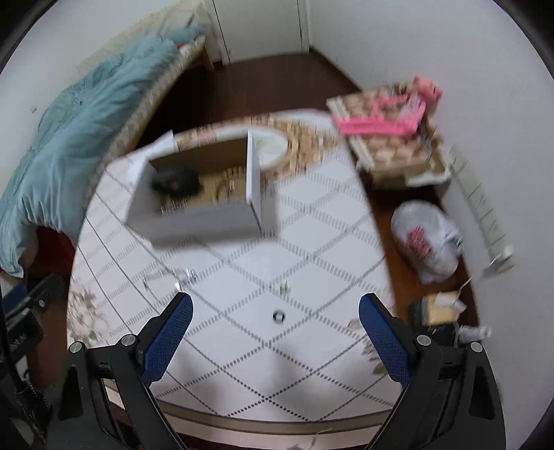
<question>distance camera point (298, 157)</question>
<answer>33.0cm</answer>
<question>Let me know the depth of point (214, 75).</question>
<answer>157.1cm</answer>
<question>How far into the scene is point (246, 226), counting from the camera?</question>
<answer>26.7cm</answer>
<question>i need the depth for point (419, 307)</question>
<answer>55.6cm</answer>
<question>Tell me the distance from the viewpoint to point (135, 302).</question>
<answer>25.5cm</answer>
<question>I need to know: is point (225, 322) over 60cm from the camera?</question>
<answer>No</answer>
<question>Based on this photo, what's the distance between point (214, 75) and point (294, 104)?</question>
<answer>111.3cm</answer>
